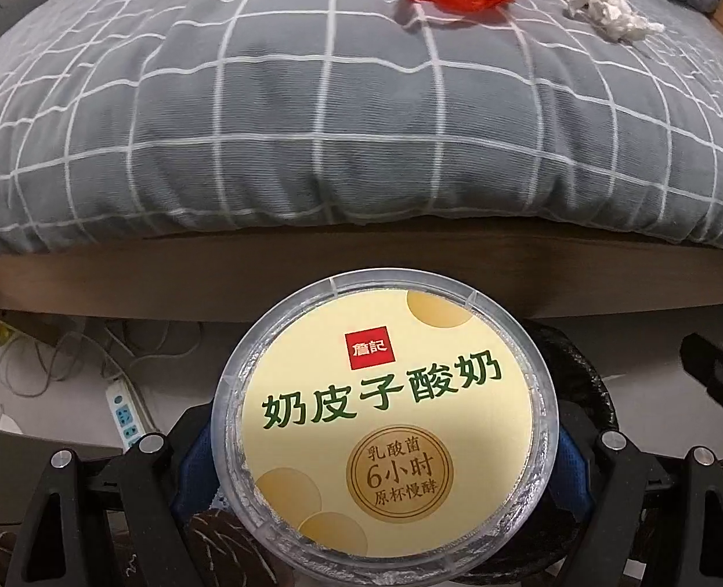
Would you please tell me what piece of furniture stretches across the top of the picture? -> A bed
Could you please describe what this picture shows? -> A round yogurt cup with a pale yellow top and Chinese writing is in front of a bed with a grey checked cover, with black gripper parts at the lower edges and a power strip on the floor.
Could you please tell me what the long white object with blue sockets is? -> A power strip
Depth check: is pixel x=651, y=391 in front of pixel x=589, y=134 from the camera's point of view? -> No
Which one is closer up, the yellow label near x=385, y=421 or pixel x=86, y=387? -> yellow label near x=385, y=421
